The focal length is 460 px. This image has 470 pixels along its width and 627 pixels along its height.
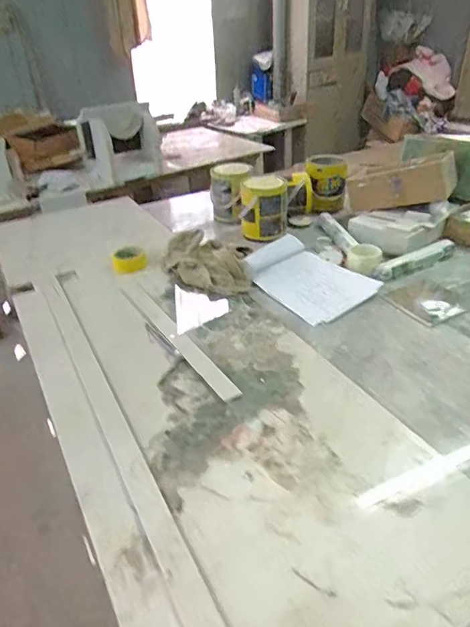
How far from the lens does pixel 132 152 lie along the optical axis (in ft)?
7.905

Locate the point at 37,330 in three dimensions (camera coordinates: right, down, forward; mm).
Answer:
(-597, 52, 1382)

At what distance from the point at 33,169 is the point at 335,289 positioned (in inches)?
80.16

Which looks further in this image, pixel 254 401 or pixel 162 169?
pixel 162 169

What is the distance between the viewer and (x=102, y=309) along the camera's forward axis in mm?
1239

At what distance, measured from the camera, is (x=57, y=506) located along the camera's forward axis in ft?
5.928

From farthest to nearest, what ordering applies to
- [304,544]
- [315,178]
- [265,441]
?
1. [315,178]
2. [265,441]
3. [304,544]

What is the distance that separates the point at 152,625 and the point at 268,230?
1074 millimetres

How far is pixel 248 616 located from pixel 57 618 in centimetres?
122.3

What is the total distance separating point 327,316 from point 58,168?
6.378 feet

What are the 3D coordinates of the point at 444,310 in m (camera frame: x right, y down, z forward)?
(0.485, -0.007, 1.062)

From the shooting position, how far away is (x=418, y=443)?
2.498ft

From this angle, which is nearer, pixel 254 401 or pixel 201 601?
pixel 201 601

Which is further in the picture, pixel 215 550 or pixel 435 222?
pixel 435 222

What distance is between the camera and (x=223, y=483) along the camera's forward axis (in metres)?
0.702

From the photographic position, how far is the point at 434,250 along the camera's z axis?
124.1cm

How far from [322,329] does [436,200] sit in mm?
567

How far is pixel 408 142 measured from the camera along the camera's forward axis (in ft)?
4.771

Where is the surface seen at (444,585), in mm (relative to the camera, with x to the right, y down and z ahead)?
(261, 338, 570)

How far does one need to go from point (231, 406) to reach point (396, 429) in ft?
0.946

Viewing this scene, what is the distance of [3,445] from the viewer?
6.747ft

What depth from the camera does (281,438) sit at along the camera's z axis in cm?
76.3

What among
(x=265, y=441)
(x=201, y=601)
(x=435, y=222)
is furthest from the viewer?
(x=435, y=222)
